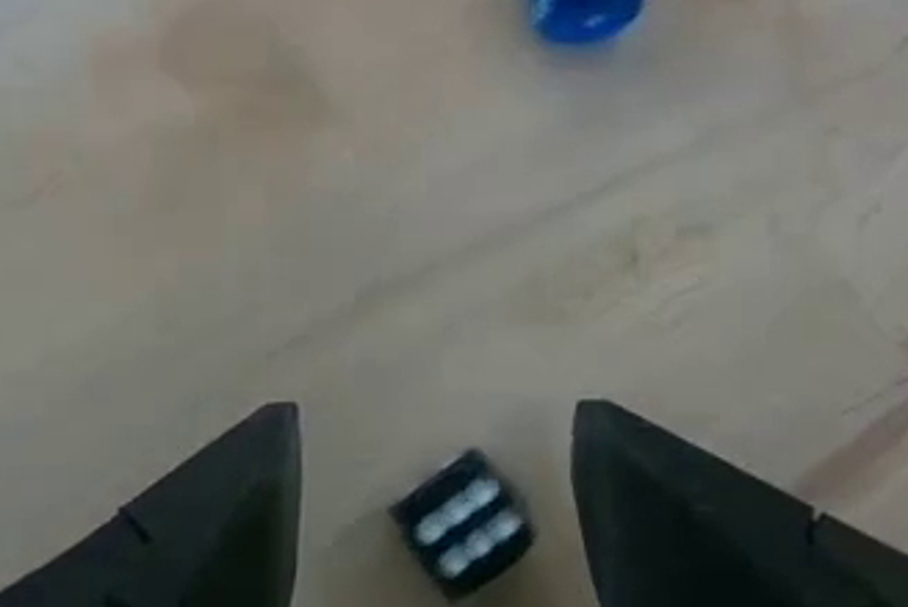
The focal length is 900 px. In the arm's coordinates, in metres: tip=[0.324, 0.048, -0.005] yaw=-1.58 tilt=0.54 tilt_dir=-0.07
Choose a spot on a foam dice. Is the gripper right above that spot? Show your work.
Foam dice: at (460, 514)
Spot straight below the gripper: (433, 435)
Gap right in the image: about 0.002 m
Gap up in the image: about -0.009 m
Image right, in the arm's axes = (cos(yaw), sin(yaw)) = (cos(-1.58), sin(-1.58)) = (-0.009, -1.000)
Image up, in the arm's axes = (-sin(yaw), cos(yaw)) = (1.000, -0.009)
Move = gap right * image right + gap up * image up = 0.002 * (-0.009, -1.000) + (-0.009) * (1.000, -0.009) = (-0.009, -0.002) m
Target = tip + move = (0.324, 0.048) + (-0.009, -0.002) = (0.315, 0.046) m
Length of the move = sqrt((-0.009)^2 + (-0.002)^2) = 0.009 m
Lined up (within 0.02 m)? 0.009 < 0.02, so yes
